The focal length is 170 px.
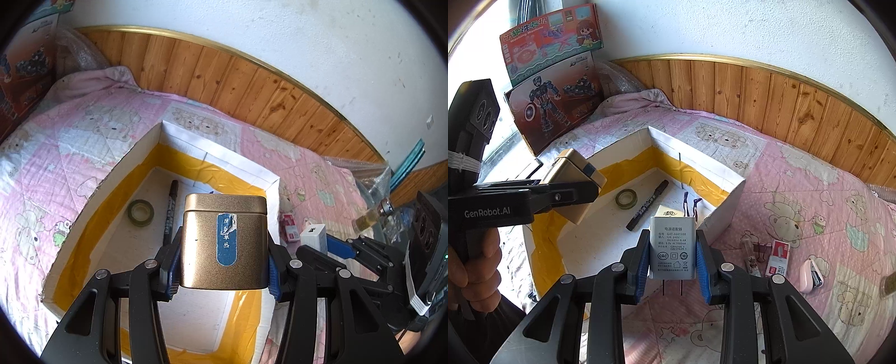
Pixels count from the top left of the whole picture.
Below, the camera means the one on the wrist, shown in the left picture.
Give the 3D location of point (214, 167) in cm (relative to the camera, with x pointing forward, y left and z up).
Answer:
(30.0, 1.2, 3.2)

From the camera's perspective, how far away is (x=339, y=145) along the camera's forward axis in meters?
0.657

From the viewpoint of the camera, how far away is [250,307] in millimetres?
184

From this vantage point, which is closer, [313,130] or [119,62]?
[119,62]

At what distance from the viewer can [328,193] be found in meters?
0.562

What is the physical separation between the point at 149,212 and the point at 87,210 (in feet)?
0.461

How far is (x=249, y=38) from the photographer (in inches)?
14.80

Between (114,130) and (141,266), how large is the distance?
1.327 feet

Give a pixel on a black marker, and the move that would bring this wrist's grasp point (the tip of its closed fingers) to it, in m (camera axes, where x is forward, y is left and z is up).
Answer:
(171, 213), offset (0.157, 0.087, -0.013)

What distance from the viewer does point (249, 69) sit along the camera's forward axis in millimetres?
454

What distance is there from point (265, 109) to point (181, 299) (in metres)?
0.612

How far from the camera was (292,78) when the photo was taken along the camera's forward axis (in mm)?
464

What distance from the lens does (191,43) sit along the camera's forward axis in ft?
1.261

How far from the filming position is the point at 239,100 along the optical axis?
54.6 centimetres

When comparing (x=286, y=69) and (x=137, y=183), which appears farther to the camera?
(x=286, y=69)

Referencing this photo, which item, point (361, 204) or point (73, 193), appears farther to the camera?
point (361, 204)

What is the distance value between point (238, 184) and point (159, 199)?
14.7 centimetres

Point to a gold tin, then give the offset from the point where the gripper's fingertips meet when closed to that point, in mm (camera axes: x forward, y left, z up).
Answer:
(224, 243), offset (-44, -2, 4)

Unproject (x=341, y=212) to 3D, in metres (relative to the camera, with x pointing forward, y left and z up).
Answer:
(0.534, -0.453, -0.099)
